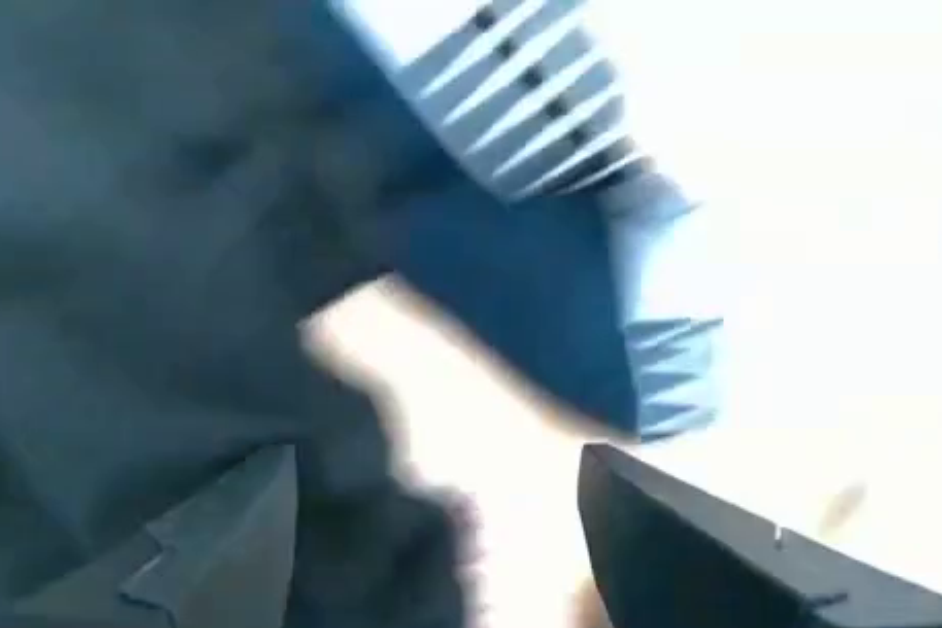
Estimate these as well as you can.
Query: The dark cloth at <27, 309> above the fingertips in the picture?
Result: Yes
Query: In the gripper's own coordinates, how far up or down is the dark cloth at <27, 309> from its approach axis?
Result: Up 2.8 cm
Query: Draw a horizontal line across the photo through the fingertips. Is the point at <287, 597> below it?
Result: Yes
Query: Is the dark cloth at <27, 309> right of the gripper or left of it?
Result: Left
